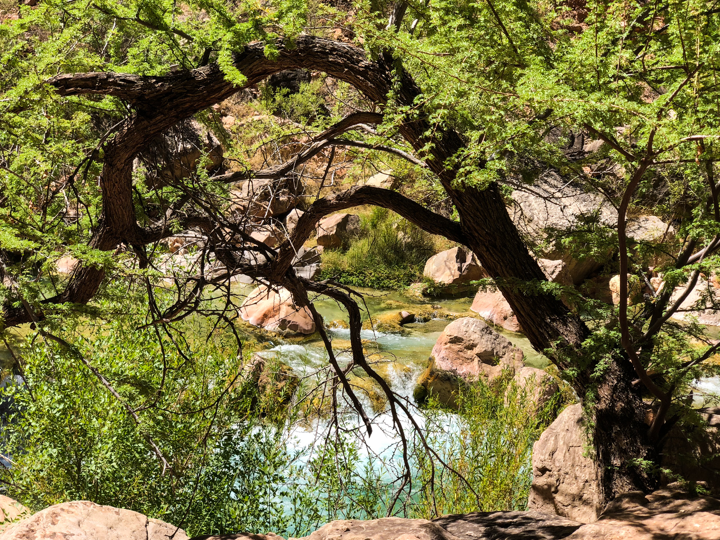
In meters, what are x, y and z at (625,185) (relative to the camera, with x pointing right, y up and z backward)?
(1.93, 0.62, -4.08)

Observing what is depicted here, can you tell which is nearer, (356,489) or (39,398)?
(39,398)

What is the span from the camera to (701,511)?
239cm

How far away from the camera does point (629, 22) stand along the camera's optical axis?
2.86 m

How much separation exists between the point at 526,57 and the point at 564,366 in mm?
1629

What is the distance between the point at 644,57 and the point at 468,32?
3.01 feet

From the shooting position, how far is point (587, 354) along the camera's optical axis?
2.95m

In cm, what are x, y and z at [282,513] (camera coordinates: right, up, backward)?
(-53, -167, -384)

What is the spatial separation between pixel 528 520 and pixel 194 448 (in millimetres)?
2117

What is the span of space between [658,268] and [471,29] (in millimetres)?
1543

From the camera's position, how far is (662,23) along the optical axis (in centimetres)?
365

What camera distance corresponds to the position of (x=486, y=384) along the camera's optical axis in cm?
547

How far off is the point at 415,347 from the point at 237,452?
482cm

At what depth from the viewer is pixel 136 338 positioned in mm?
4218

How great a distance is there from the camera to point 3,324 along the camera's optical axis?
7.37ft

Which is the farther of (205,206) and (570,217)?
(570,217)

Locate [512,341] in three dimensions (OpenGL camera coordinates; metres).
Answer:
(2.44, -1.14, -8.96)

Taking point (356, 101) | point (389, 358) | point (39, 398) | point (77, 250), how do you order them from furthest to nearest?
point (389, 358) > point (356, 101) > point (39, 398) > point (77, 250)

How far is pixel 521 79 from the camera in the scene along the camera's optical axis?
2249 mm

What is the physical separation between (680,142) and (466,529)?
220cm

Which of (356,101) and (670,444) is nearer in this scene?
(670,444)

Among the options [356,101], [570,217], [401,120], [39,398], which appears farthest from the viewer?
[570,217]

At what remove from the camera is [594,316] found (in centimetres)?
302
